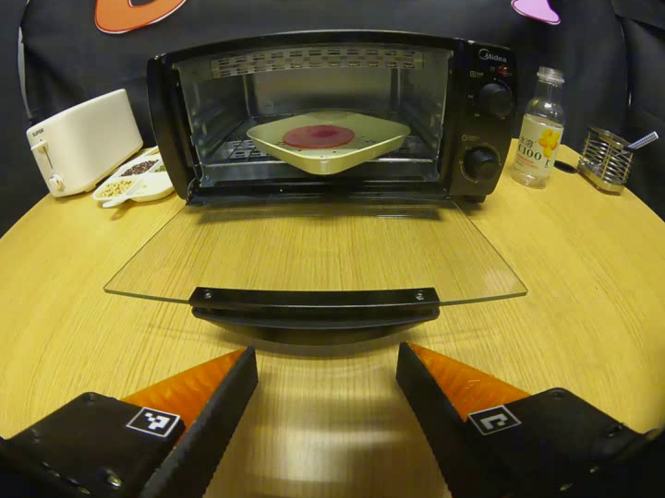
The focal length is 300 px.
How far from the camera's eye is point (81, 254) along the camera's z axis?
9.59 inches

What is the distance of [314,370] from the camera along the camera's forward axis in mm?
162

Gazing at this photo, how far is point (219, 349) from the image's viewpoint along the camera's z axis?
0.567 feet

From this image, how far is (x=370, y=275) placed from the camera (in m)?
0.22

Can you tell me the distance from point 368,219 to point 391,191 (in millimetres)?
37

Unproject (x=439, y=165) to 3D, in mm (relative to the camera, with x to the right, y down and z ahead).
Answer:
(102, -89, 257)

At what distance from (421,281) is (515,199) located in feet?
0.65

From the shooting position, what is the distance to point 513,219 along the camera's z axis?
0.27 meters

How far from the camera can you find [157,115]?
0.21 meters

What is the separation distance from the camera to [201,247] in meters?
0.25

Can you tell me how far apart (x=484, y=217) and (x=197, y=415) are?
0.989 ft

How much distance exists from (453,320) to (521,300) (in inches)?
2.52

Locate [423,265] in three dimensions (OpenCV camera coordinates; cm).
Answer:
(7.3, 1.5, 22.8)

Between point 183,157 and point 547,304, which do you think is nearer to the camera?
point 547,304

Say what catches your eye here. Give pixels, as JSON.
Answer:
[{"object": "wooden table", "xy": [37, 306]}]

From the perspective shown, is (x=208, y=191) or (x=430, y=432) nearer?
(x=430, y=432)

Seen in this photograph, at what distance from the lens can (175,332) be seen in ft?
0.60
